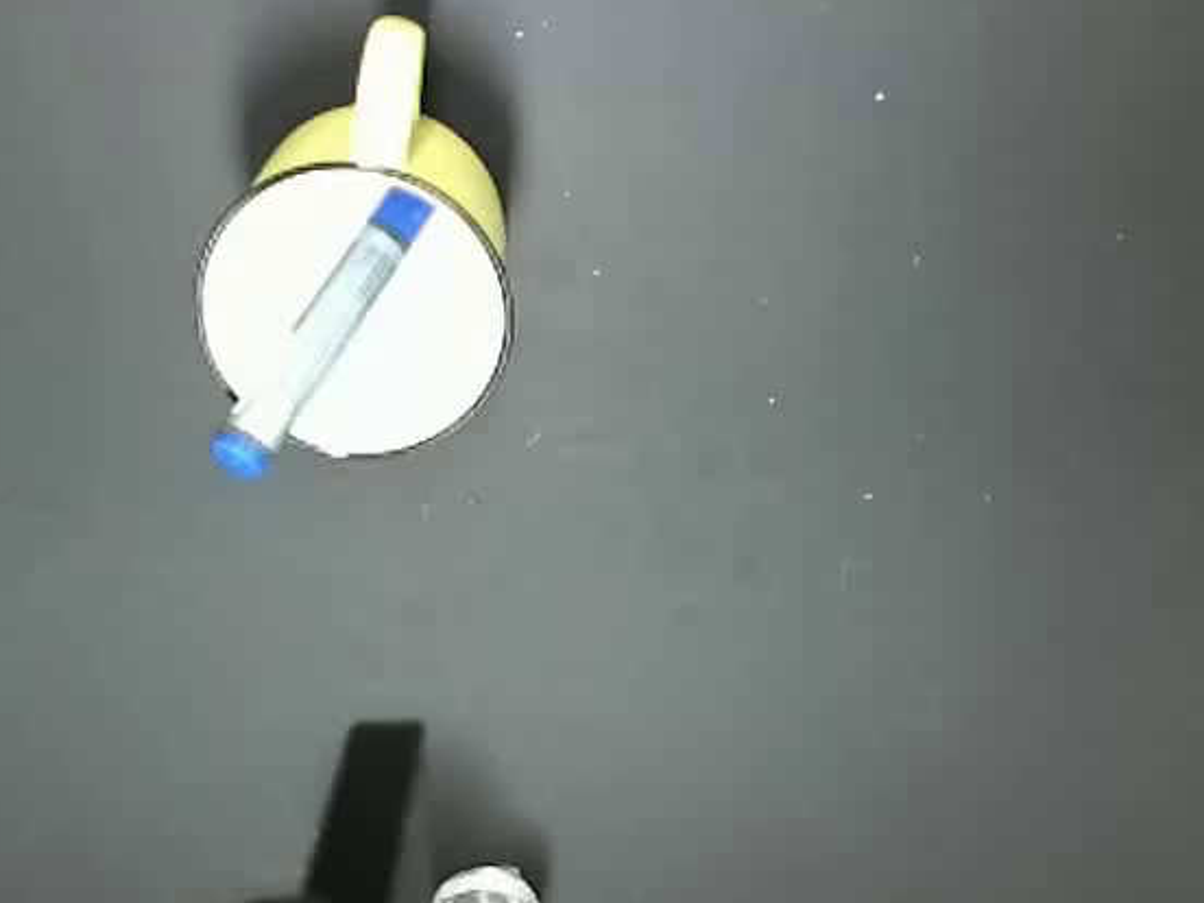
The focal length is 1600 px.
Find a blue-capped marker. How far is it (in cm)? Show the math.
Location: (262, 413)
Edge pixels: (228, 473), (412, 192)
Apparent span = √((412 − 228)² + (473 − 192)²) = 336 px
True span ≈ 10.3 cm
Depth = focal length × true span / apparent span = 1600 × 10.3 / 336 = 49.0 cm
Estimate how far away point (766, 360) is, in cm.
58.5
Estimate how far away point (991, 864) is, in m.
0.720
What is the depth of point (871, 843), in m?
0.712
